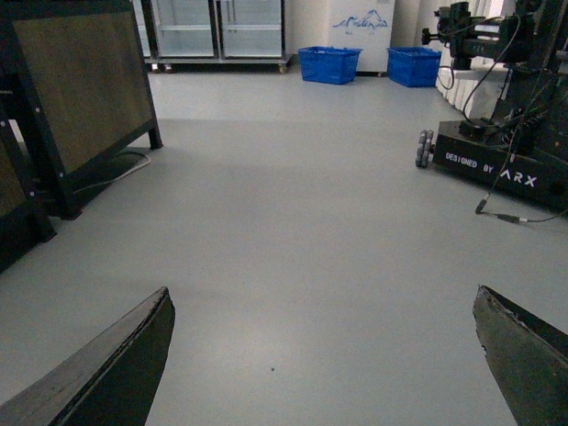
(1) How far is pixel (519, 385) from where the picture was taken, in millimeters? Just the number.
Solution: 81
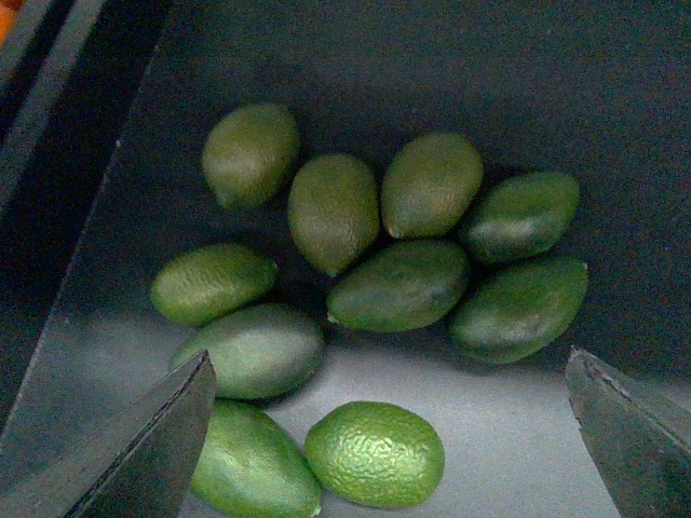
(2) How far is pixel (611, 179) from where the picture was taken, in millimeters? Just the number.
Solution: 326
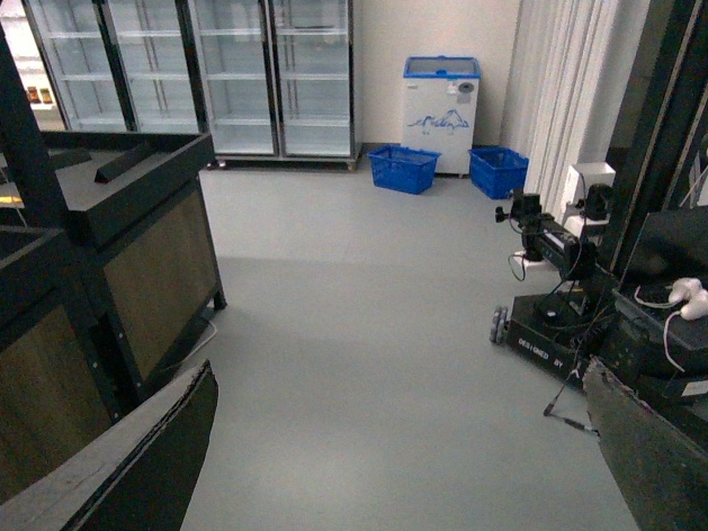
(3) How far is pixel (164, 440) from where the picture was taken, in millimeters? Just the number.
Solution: 77
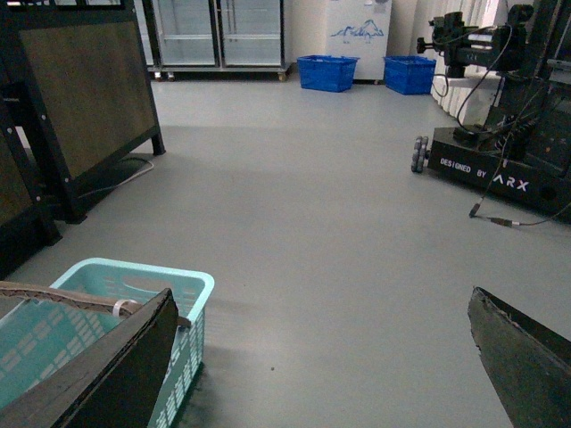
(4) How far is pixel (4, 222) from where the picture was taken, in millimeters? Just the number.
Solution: 929
